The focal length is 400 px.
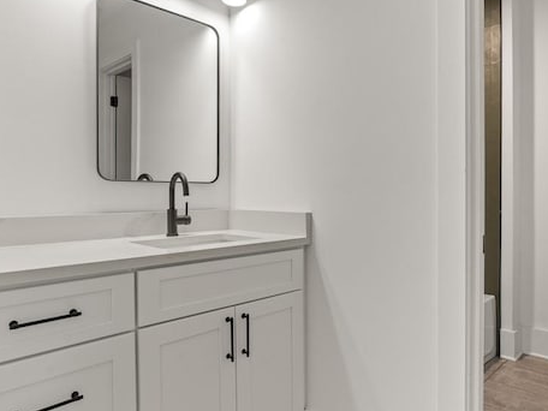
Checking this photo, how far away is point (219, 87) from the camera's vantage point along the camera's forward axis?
2.08 metres

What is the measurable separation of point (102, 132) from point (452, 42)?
53.2 inches

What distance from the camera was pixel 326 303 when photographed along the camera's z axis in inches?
63.0

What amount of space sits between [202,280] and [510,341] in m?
2.14

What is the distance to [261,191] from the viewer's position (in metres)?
1.91

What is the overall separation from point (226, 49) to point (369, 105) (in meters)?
0.99

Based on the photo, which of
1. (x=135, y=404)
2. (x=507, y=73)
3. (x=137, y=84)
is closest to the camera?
(x=135, y=404)

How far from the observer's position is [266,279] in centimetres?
152

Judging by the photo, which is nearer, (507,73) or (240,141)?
(240,141)

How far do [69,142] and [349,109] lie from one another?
108 cm

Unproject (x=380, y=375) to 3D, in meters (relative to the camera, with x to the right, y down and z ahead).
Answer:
(0.38, 0.61, 1.40)

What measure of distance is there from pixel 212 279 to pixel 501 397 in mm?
1702

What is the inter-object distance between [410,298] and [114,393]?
937 mm

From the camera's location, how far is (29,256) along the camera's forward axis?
1242mm

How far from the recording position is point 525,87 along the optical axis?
2.49m

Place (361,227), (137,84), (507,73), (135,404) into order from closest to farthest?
(135,404) < (361,227) < (137,84) < (507,73)

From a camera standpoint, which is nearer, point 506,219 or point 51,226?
point 51,226

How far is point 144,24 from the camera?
1845 mm

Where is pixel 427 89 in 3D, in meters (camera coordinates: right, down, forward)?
(0.50, -0.38, 1.28)

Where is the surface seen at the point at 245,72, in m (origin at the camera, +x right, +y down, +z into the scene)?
(-0.13, -0.64, 2.01)

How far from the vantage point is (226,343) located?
1396 mm

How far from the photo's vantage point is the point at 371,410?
1.42 metres

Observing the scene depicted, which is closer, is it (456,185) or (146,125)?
(456,185)
